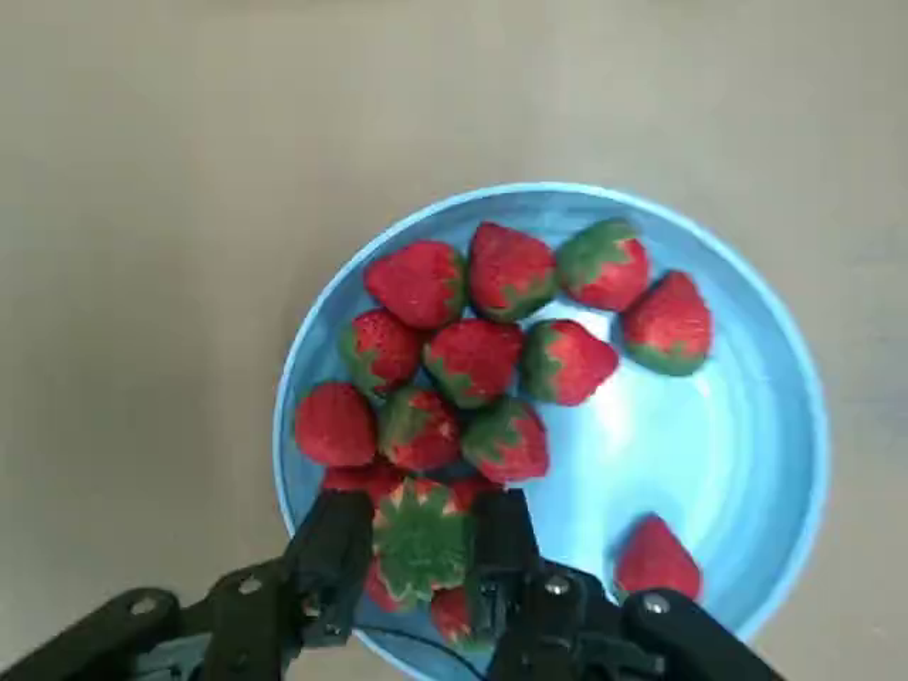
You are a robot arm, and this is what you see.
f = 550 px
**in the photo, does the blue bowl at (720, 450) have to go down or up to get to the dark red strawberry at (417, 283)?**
up

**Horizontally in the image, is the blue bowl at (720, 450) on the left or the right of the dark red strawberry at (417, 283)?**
right

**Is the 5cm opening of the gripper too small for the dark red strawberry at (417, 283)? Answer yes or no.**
no

